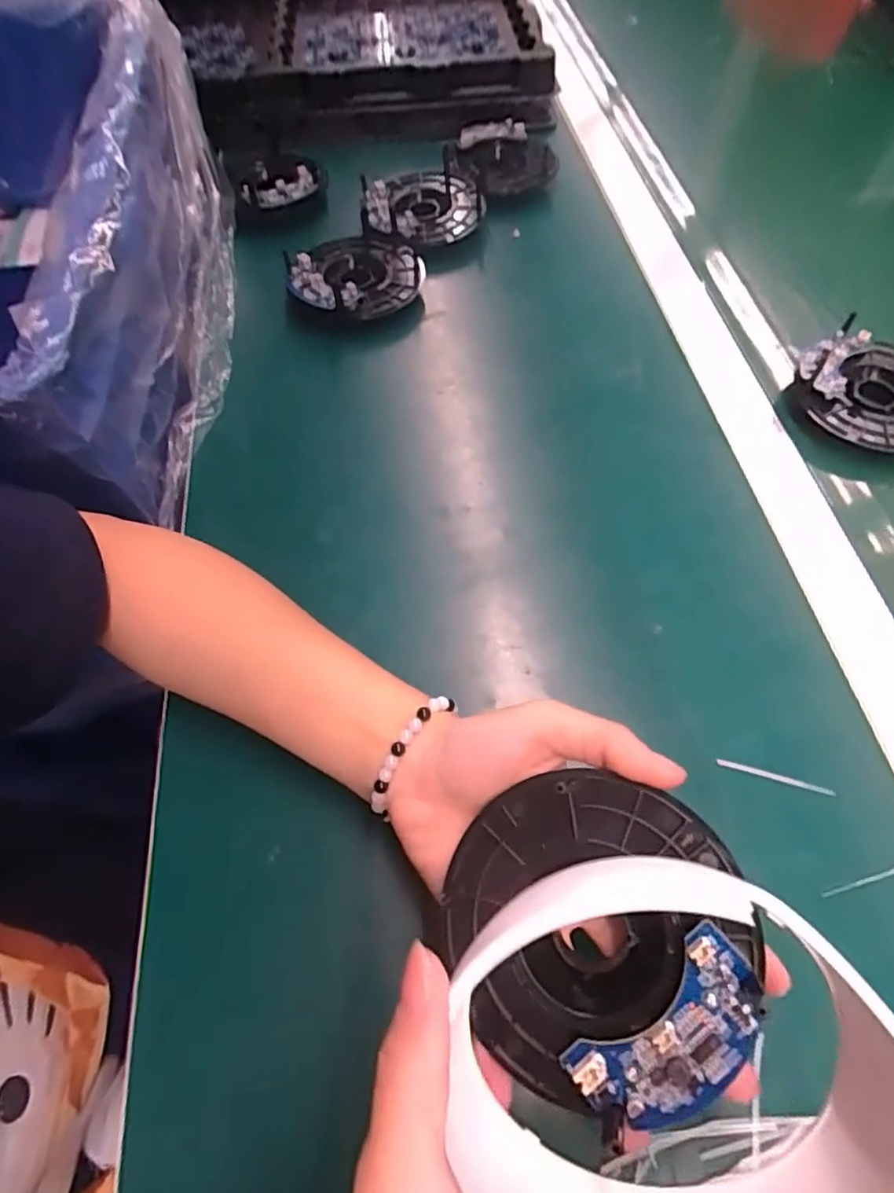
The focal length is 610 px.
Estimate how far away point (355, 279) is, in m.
0.440
